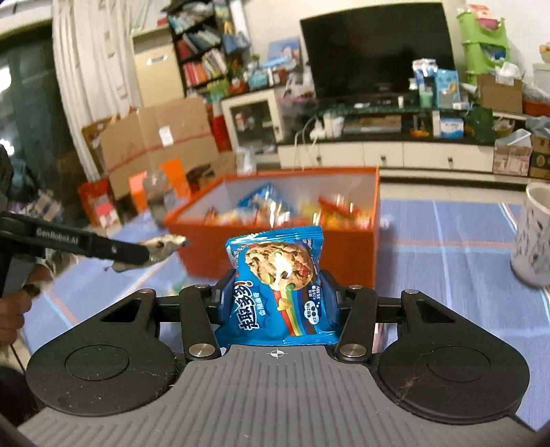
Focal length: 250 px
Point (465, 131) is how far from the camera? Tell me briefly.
Depth: 111 cm.

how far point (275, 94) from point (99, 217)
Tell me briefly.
Close to 149 cm.

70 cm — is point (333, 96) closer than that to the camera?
no

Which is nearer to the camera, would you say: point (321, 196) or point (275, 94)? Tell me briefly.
Point (321, 196) is the nearer one.

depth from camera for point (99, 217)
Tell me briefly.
It's roughly 146 cm from the lens.

